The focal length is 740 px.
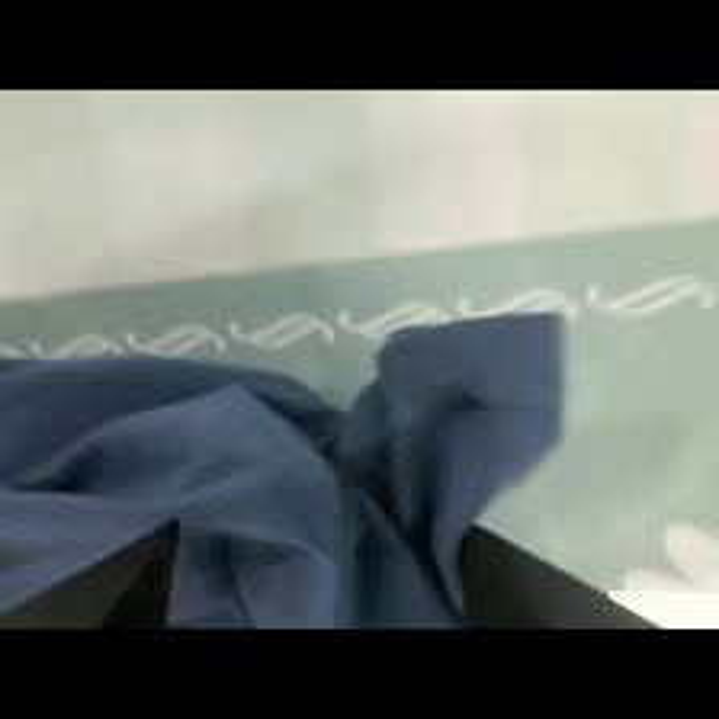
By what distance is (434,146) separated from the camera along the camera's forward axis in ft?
0.698

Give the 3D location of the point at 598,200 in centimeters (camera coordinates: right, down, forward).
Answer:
(8.2, -5.7, 21.0)

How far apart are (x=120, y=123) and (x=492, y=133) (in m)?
0.112

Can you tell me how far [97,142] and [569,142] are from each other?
0.142 m

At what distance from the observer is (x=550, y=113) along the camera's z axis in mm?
203

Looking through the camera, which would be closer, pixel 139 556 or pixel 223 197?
pixel 139 556

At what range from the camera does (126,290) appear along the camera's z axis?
9.81 inches

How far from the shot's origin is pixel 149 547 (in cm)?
17.4

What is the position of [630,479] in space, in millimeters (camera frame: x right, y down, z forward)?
(102, 26, 236)

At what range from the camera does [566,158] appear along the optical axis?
0.207 metres

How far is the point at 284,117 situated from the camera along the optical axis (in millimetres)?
218

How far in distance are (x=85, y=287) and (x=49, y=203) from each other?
0.029 meters

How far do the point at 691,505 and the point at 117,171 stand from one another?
211mm

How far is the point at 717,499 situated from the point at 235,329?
0.163 m

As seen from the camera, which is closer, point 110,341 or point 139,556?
point 139,556

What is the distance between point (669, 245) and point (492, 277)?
1.93 inches

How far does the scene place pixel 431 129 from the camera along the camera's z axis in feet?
0.692

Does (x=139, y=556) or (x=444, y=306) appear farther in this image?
(x=444, y=306)

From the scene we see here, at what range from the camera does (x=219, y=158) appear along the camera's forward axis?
226 mm

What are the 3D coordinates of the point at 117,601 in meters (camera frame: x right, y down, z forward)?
(-0.039, 0.040, 0.147)

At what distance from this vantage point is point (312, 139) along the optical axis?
0.219m
